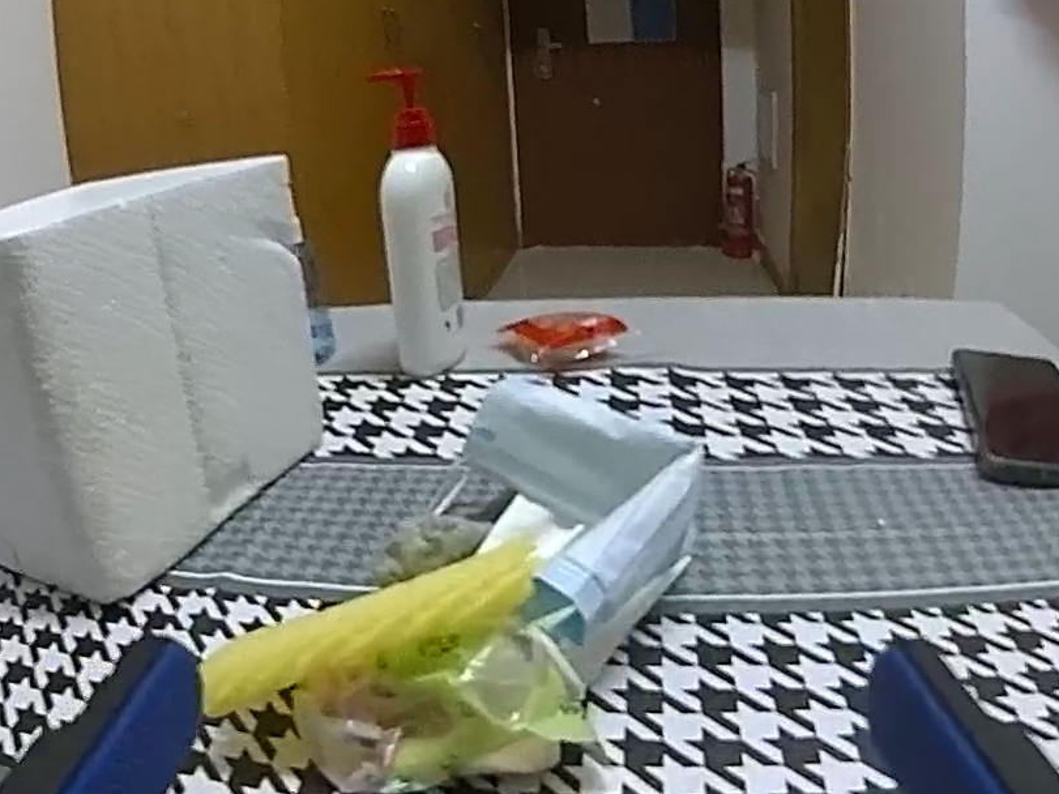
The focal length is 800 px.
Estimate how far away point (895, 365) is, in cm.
49.3
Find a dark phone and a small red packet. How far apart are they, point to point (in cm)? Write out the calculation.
Dark phone: pixel (1034, 434), depth ≈ 37.0 cm
Small red packet: pixel (547, 340), depth ≈ 52.2 cm
Gap across the image ≈ 26.7 cm
Depth gap = 52.2 − 37.0 = 15.2 cm
Total distance = √(gap across the image² + depth gap²) = √(26.7² + 15.2²) = 30.7 cm
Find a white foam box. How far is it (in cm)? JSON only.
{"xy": [98, 357], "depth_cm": 28.0}
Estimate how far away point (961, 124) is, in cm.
120.7
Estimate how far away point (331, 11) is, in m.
1.621
